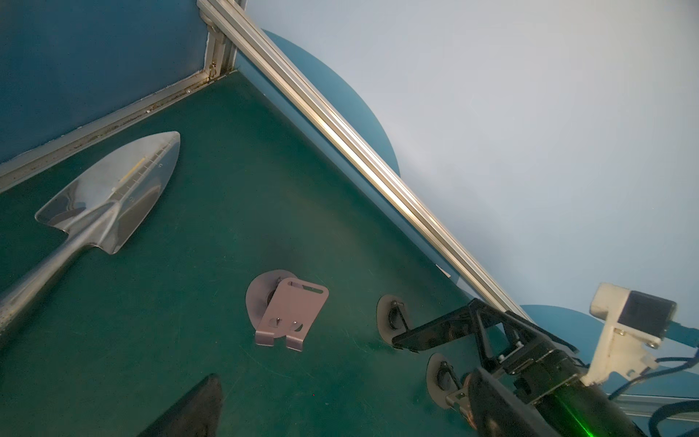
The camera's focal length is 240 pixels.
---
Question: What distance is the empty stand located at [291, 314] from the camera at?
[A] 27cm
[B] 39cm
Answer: [A]

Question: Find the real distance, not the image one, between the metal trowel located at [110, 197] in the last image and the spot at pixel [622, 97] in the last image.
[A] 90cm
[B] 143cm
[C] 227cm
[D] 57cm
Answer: [D]

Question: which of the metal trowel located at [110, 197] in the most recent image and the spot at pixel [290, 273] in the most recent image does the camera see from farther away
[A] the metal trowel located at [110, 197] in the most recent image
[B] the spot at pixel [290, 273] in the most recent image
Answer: [B]

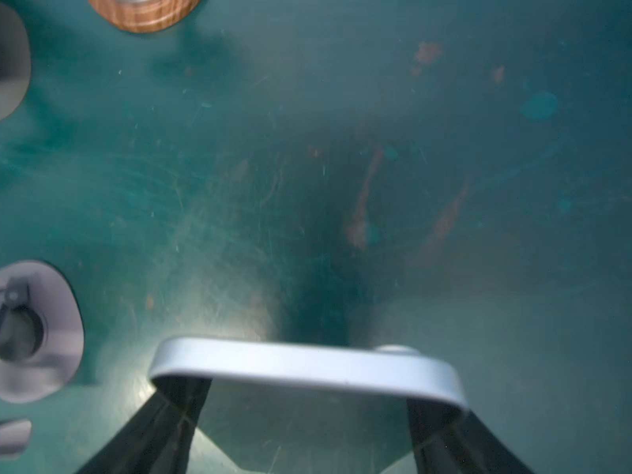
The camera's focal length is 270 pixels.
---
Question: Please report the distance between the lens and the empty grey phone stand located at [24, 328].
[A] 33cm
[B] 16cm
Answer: [B]

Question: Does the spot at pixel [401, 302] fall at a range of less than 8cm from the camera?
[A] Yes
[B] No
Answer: [B]

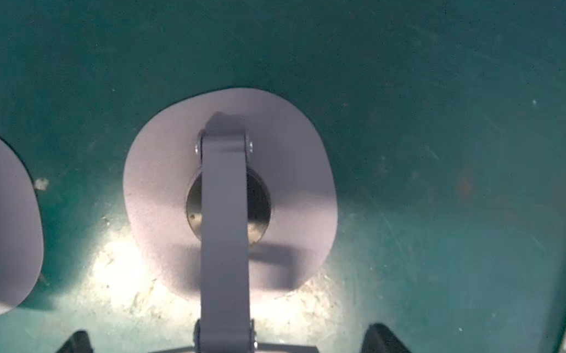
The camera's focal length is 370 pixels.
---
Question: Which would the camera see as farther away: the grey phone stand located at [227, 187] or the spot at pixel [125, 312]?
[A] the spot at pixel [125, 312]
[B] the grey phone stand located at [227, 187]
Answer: [A]

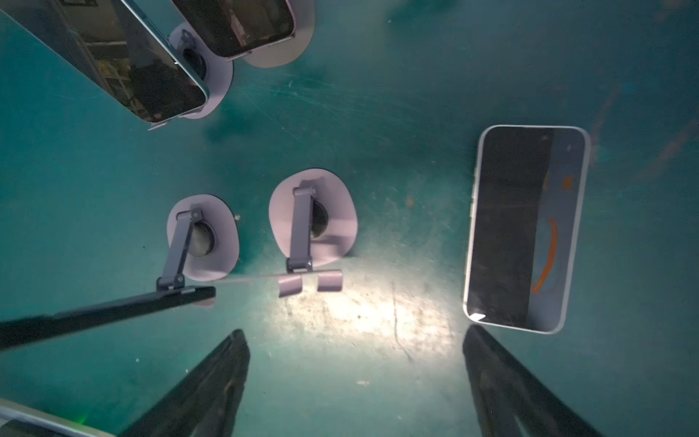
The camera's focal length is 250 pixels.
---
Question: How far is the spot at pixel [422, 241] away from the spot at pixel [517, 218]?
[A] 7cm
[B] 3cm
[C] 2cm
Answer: [A]

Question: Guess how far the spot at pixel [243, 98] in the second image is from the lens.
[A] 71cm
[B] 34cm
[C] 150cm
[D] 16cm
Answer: [D]

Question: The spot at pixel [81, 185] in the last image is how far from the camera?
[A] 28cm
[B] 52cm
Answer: [A]

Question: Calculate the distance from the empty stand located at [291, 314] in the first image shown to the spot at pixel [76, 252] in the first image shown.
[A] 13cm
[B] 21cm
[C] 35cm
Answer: [B]

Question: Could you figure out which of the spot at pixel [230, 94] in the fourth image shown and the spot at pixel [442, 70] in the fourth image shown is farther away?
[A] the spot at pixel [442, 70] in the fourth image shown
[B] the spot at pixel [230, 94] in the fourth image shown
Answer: [B]

